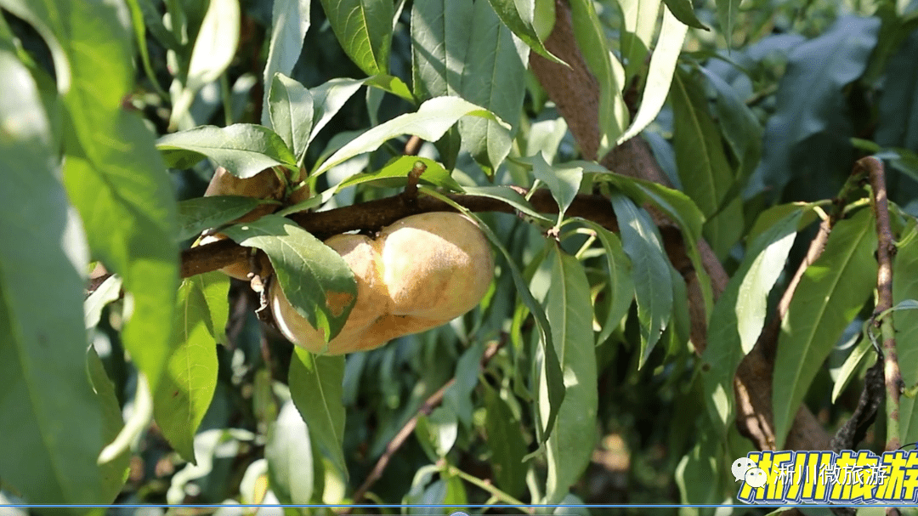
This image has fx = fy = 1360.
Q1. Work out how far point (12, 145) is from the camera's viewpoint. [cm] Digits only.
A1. 36.9

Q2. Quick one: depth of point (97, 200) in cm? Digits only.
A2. 39.2

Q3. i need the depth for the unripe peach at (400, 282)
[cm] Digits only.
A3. 54.3

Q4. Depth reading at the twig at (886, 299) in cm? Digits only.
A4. 58.6

